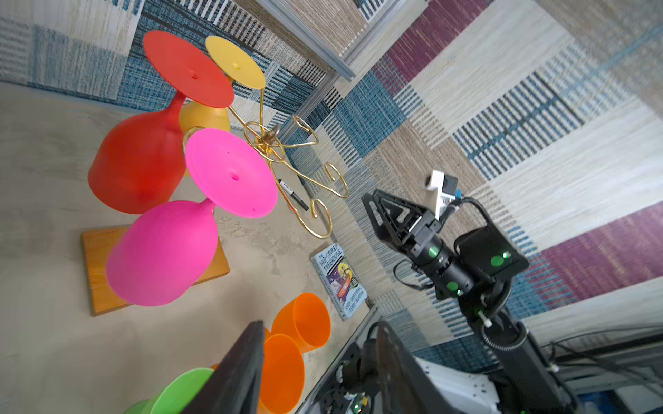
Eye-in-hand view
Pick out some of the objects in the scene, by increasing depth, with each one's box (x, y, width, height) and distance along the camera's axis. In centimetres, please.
- wooden board: [82, 226, 148, 90]; 35.9 cm
- orange cup: [271, 293, 60, 60]; 43.7 cm
- book: [311, 243, 56, 77]; 72.1 cm

